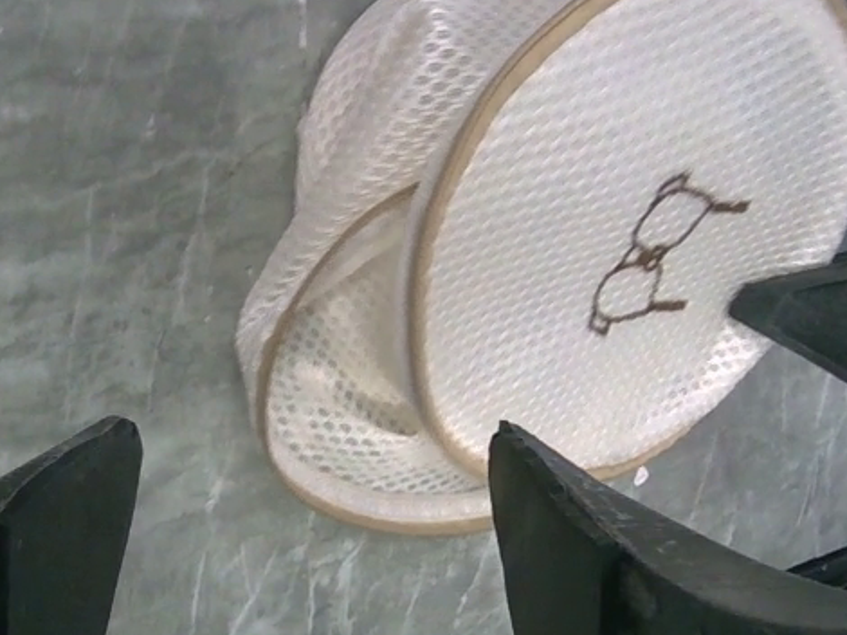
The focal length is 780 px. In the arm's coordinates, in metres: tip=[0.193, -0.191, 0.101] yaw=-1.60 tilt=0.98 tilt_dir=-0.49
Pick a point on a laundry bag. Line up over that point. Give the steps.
Laundry bag: at (582, 139)
Spot straight below the gripper: (147, 387)
Offset right in the picture: about 0.082 m
Offset up in the picture: about 0.067 m
Picture right, in the arm's axes = (cos(yaw), sin(yaw)) = (cos(-1.60), sin(-1.60)) = (-0.029, -1.000)
Picture up, in the arm's axes = (-sin(yaw), cos(yaw)) = (1.000, -0.029)
Move = offset right * picture right + offset up * picture up = 0.082 * (-0.029, -1.000) + 0.067 * (1.000, -0.029) = (0.065, -0.084) m
Goal = tip + move = (0.193, -0.191) + (0.065, -0.084) = (0.258, -0.275) m
Length of the move = sqrt(0.065^2 + (-0.084)^2) = 0.106 m
Already lined up (within 0.02 m)? 0.106 >= 0.02, so no
